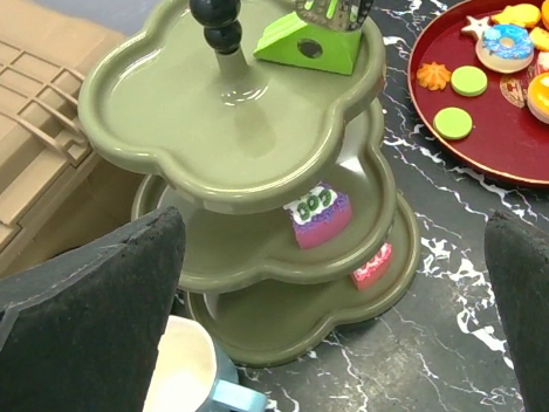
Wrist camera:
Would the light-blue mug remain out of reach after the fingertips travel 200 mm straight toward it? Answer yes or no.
Yes.
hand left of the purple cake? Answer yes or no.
No.
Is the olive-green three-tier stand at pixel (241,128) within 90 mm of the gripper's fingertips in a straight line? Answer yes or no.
No.
